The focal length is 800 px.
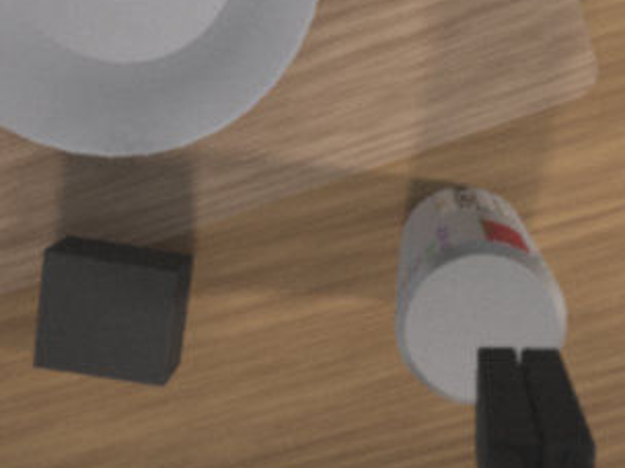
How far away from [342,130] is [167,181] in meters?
0.093

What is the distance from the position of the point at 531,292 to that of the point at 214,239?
0.192 meters

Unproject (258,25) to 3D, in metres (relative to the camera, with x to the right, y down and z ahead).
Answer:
(-0.026, -0.100, 0.387)

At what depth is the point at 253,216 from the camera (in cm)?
42.4

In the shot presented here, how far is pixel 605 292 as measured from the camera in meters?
0.411

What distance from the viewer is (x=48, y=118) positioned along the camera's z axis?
40.5 centimetres

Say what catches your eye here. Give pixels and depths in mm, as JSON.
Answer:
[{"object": "can", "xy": [469, 290], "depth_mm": 294}, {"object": "box", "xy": [112, 310], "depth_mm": 413}]

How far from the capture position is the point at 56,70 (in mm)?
410

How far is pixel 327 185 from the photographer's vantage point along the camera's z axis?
0.416 meters

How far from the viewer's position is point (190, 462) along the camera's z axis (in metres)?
0.463

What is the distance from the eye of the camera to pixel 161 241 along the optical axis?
434 millimetres

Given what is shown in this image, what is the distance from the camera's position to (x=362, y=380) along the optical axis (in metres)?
0.439

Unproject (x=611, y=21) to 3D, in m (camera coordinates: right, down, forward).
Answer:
(0.149, -0.106, 0.377)
